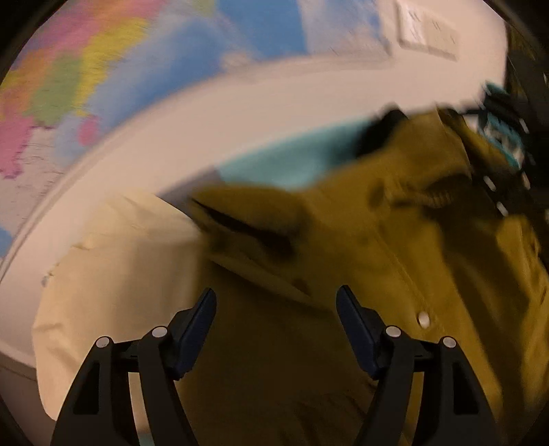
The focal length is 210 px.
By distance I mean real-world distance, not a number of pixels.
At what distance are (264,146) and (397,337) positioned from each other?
252mm

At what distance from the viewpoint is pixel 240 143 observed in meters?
0.242

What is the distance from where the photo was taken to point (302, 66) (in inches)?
7.96

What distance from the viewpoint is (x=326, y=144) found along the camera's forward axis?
0.263 m

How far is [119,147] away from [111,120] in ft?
0.128

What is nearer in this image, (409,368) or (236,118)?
(409,368)

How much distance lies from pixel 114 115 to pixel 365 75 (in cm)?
33.7

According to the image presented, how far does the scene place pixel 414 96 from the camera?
261 millimetres

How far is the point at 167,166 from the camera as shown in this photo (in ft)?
0.719

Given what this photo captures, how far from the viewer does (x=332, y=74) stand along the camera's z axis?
21.5cm

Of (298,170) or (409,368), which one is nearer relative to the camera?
(409,368)

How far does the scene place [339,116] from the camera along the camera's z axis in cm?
25.6

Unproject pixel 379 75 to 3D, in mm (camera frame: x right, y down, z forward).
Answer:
(157, -239, 225)

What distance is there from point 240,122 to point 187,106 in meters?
0.068

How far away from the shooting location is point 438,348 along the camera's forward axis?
0.060 m

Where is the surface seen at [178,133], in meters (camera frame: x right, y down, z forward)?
(-0.111, -0.114, 0.205)

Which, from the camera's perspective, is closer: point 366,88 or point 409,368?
point 409,368

